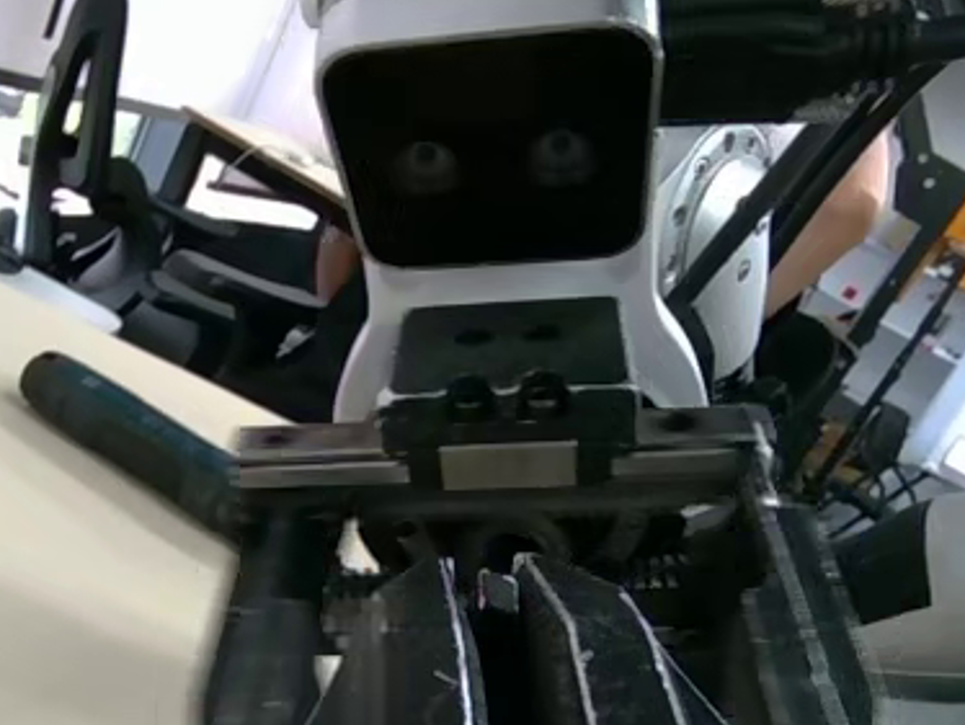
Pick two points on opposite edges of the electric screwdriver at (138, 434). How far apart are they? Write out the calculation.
Real size: about 3.7 cm
Edges: (117, 468), (155, 409)
Size in the image = sqrt((155 - 117)^2 + (468 - 409)^2) = 70 px
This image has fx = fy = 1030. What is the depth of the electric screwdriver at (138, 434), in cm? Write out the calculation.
Depth = focal length * real size / size in the image = 1030 * 3.7 / 70 = 54.4 cm
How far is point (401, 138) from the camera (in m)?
0.12
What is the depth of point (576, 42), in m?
0.11
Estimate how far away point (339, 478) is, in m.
0.14
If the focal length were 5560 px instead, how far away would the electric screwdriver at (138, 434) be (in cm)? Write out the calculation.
Depth = focal length * real size / size in the image = 5560 * 3.7 / 70 = 293.9 cm
